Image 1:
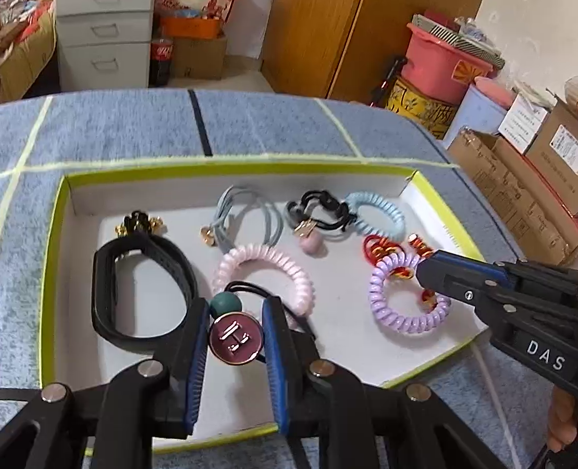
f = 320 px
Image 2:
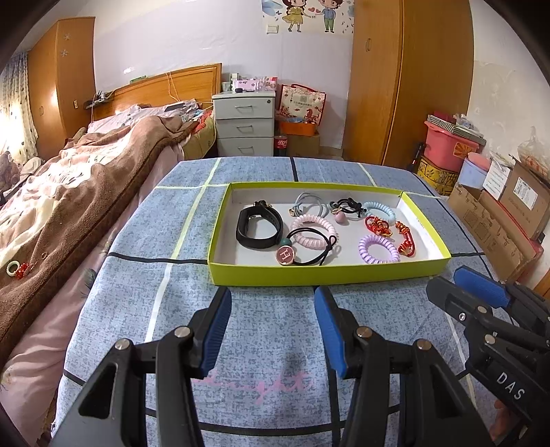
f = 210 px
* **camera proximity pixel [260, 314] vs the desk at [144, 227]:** pixel [260, 314]
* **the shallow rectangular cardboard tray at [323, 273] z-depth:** 18.7 cm
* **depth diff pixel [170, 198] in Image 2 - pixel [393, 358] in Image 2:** 25.3 cm
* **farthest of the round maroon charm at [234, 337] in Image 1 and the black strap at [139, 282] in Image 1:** the black strap
